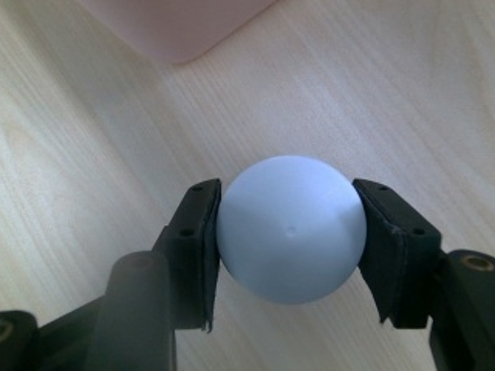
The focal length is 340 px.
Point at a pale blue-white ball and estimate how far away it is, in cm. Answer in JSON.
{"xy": [290, 238], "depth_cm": 8.4}
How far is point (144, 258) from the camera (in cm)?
7.0
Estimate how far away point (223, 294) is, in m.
0.15
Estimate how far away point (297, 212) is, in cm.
8.5
